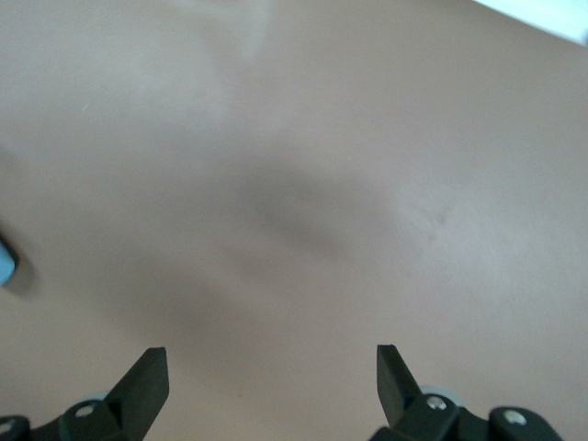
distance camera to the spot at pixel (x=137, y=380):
122 mm
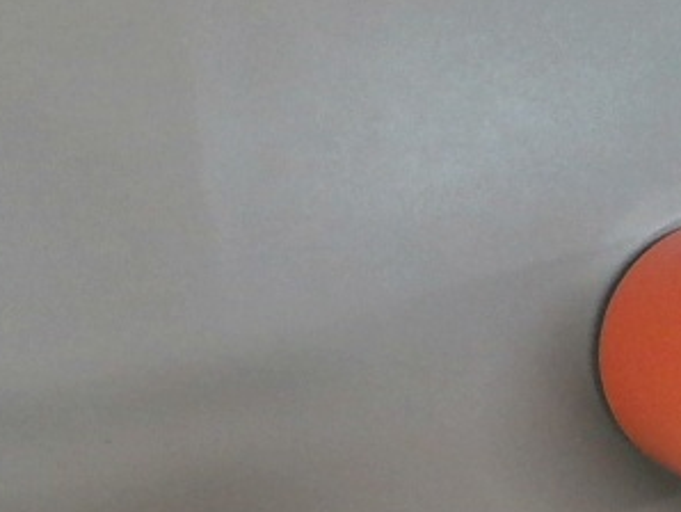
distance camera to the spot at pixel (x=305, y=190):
627 mm
